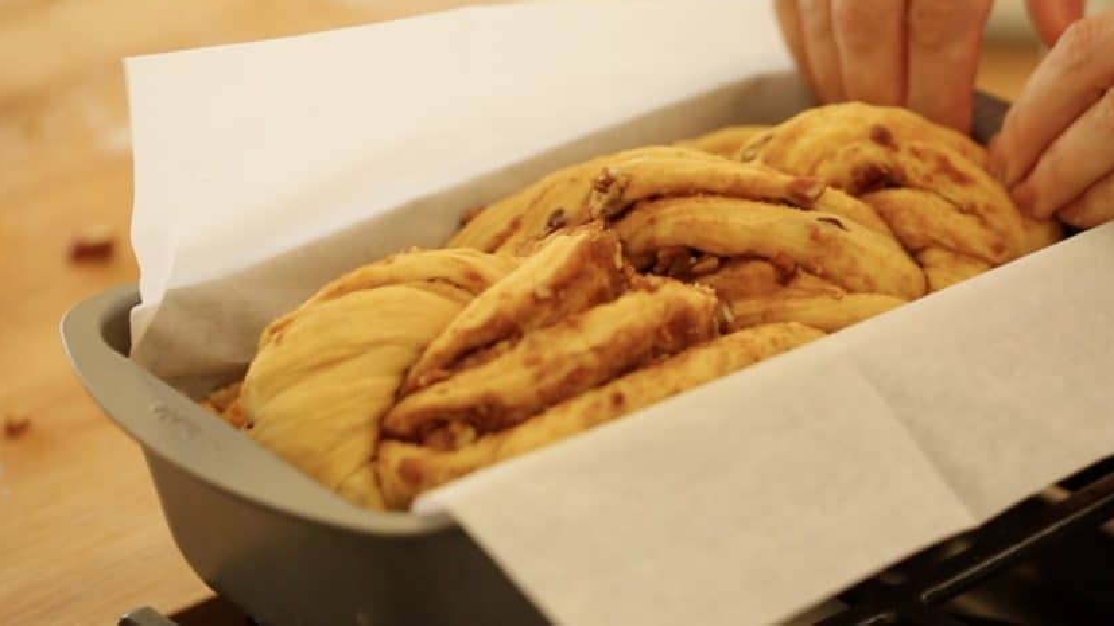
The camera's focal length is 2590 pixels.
how far away is the braided bread loaf seen at (x=617, y=296) from the camera in this shot
Measure in inches. Format: JSON -> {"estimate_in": 24.4}
How far does the grey metal loaf pan seen at (x=288, y=509) lie from the point of view of this shot? Measure in inches. Format: JSON -> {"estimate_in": 22.0}
How far is the grey metal loaf pan seen at (x=288, y=509) to the braided bread loaf seen at (x=617, y=296)? Measure in inches. Format: JSON -> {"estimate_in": 4.0}
